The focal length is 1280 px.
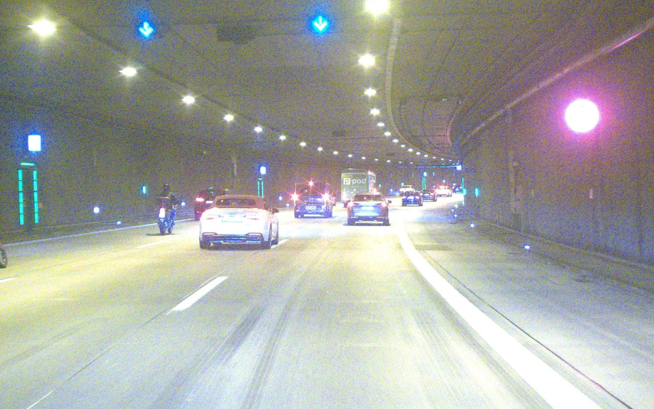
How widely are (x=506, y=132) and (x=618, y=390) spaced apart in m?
40.0

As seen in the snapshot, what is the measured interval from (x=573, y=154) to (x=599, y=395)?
73.1 ft

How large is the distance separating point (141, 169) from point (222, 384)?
49917 mm

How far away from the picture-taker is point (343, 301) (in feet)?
56.9

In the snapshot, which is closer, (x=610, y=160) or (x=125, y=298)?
(x=125, y=298)

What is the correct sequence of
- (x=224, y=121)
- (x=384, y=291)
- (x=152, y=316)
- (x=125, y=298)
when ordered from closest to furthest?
(x=152, y=316) < (x=125, y=298) < (x=384, y=291) < (x=224, y=121)

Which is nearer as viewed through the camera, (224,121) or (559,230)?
(559,230)

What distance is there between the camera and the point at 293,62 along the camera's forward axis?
3624cm

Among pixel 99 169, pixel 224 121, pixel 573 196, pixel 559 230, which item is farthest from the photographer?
pixel 224 121

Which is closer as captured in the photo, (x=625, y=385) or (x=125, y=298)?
(x=625, y=385)

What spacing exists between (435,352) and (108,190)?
41.7m

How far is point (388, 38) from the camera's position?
30.8 metres

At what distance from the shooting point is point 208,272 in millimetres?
23175

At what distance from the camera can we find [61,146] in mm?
45486

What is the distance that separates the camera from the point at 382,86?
44.8 metres

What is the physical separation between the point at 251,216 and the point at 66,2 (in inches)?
319

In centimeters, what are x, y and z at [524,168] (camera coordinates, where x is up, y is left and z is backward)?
(117, -654, -4245)

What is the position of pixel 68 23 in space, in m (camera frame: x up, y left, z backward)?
(3.59, 5.17, -25.59)

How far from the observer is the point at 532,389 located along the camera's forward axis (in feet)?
32.6

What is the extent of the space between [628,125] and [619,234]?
2374mm

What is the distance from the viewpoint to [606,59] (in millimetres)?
24684

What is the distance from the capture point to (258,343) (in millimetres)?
12578

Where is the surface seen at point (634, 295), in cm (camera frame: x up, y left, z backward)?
(-133, -453, -1884)
